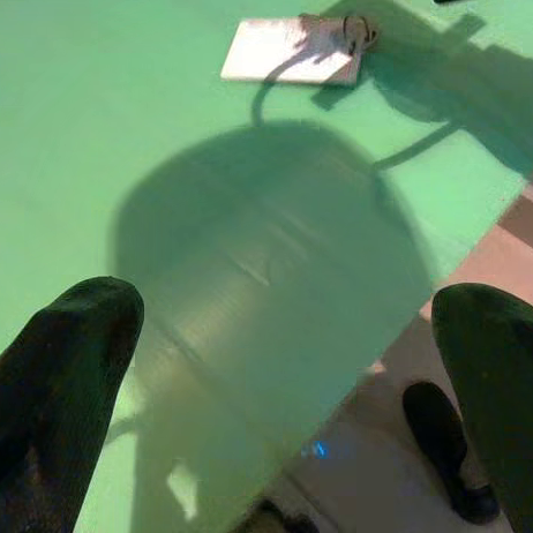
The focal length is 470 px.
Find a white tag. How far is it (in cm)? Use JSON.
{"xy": [306, 49], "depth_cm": 28.5}
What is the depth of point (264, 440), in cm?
19.8
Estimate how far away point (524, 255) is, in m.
0.764
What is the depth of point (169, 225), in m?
0.248
